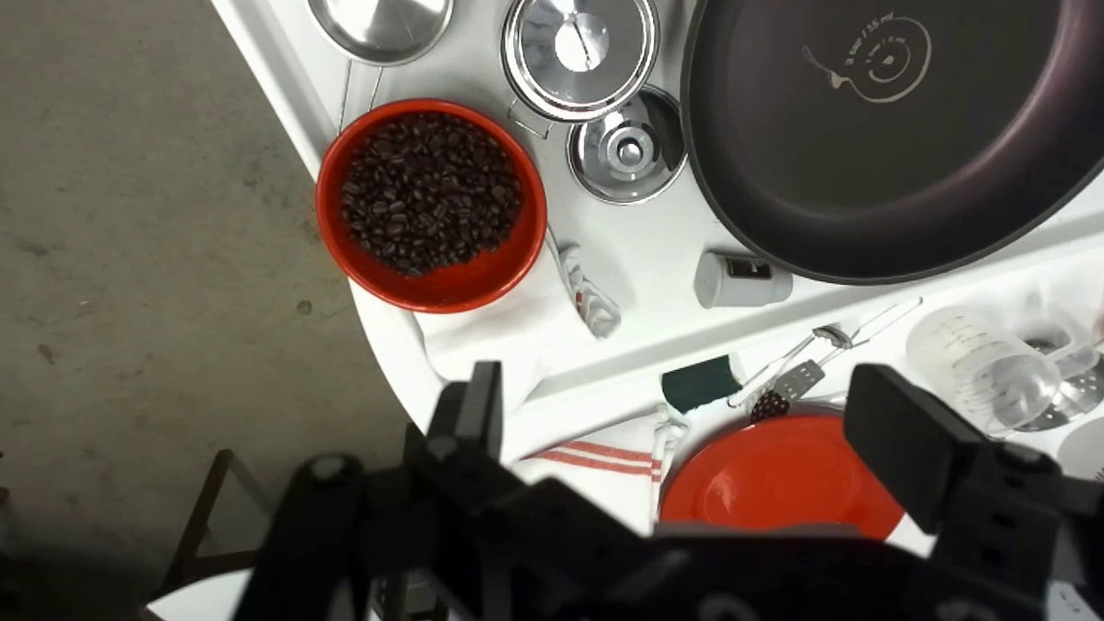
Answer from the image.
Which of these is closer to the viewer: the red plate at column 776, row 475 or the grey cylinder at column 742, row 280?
The grey cylinder
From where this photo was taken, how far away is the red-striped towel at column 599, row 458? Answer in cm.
Around 61.4 centimetres
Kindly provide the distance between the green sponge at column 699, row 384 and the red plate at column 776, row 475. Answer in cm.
Around 15.5 centimetres
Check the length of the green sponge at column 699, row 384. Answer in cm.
Around 6.4 centimetres
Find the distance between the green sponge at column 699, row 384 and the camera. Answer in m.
Around 0.572 metres
